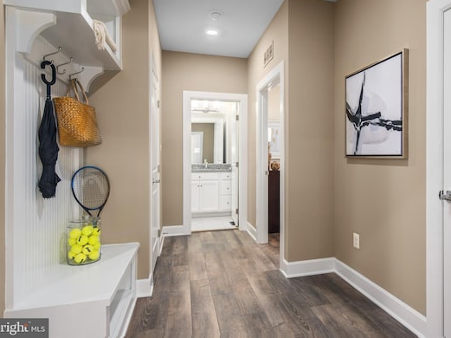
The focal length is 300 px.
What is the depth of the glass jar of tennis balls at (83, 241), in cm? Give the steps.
Edges: (83, 218), (83, 265)
Real size: about 29.6 cm
Apparent size = 265 - 218 = 47 px
Distance = focal length * real size / apparent size = 300 * 29.6 / 47 = 188.9 cm
